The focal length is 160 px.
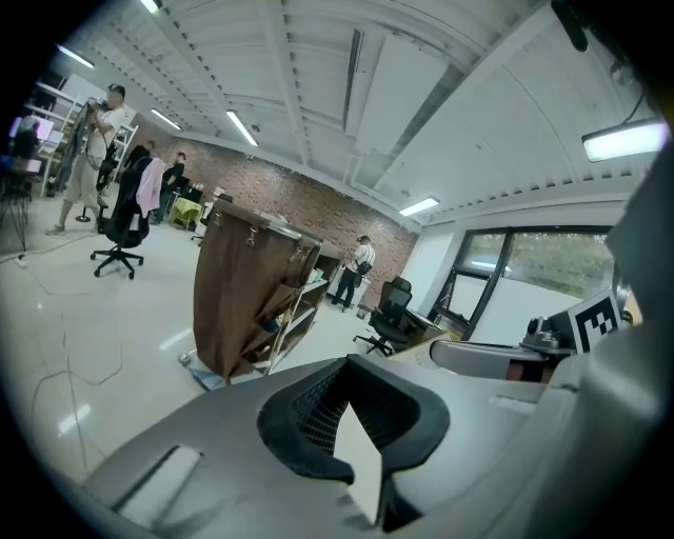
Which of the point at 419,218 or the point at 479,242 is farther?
the point at 419,218

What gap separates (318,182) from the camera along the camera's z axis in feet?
11.88

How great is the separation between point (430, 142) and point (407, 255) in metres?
2.77

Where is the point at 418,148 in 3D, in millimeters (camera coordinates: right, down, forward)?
(1072, -1639, 1696)

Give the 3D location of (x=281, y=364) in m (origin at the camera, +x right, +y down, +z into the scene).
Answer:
(-0.458, 0.758, 1.124)

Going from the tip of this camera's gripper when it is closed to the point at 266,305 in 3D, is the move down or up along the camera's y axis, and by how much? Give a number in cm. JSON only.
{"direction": "down", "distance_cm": 7.0}

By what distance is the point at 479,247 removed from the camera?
91.99 inches

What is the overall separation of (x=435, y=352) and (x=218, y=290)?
2.317ft

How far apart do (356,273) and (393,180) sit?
1972mm

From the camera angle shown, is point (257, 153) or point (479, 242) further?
point (257, 153)

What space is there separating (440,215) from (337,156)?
262.0 cm

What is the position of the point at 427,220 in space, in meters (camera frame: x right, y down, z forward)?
(2.219, -1.261, 3.607)

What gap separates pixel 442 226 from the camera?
316.4 centimetres

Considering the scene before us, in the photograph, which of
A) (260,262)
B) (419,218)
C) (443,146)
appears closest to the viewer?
(260,262)

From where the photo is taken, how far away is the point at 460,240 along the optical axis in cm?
270.4

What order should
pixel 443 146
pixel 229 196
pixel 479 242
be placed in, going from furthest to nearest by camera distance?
pixel 229 196 → pixel 479 242 → pixel 443 146

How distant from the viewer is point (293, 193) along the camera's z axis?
3610 millimetres

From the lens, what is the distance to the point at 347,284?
3.08 metres

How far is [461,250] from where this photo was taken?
2.65m

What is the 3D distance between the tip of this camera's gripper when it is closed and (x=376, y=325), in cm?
199.3

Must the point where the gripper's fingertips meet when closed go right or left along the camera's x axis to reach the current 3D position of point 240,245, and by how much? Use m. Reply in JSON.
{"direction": "left", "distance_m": 0.337}

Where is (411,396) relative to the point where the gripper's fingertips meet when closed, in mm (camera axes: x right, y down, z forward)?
(23, 1, -56)

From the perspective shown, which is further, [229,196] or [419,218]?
[419,218]

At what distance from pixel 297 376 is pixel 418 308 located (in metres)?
3.29

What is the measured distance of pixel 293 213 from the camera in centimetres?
364.9

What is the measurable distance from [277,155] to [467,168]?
413.0cm

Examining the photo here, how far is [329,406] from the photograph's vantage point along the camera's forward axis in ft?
0.26
